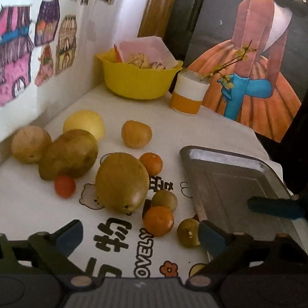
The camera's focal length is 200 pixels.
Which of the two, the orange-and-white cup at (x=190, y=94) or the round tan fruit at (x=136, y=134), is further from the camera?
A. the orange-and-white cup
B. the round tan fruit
A. the orange-and-white cup
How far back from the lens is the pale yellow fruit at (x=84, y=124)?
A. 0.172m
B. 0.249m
B. 0.249m
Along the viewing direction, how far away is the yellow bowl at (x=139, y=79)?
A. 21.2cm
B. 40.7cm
B. 40.7cm
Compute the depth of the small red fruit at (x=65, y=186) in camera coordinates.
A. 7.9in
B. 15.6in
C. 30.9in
A. 7.9in
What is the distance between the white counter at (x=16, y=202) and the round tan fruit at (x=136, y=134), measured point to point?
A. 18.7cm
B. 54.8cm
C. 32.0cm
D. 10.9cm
A. 18.7cm
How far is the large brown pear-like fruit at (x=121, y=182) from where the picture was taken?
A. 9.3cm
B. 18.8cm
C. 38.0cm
B. 18.8cm
